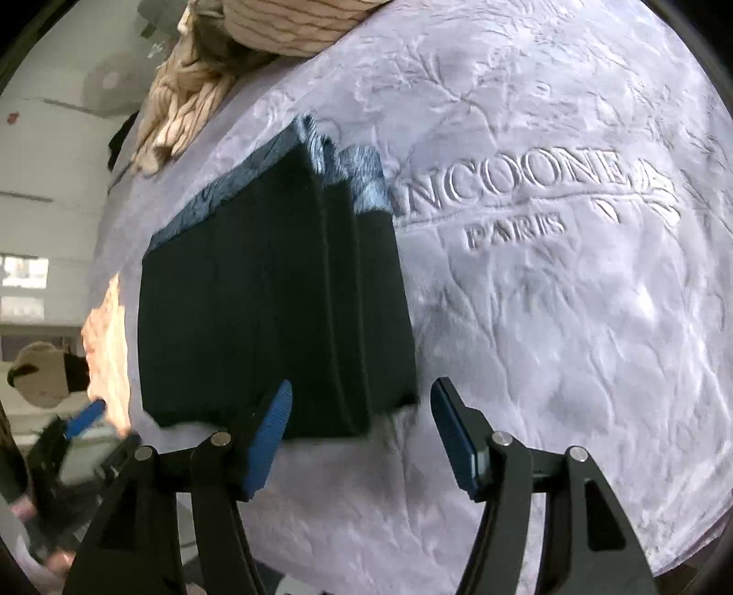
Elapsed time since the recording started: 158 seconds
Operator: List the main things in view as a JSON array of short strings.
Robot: ["folded dark cloth with a blue-grey edge", "pale grey surface with embossed lettering", "black gripper fingers with blue parts", "beige ribbed item", "tan bunched fabric", "orange-tan scrap-like item"]
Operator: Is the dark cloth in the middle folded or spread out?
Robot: The dark cloth is folded into a compact bundle.
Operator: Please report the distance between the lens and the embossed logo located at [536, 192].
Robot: 0.131m
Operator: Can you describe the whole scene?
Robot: A dark piece of cloth with a blue-grey edge lies on a pale, wrinkled-looking surface with raised lettering. Black gripper fingers with blue parts reach in from the bottom, and some tan and beige items sit near the top left. The left side shows a blurry, pale background.
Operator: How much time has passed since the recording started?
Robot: 158 seconds
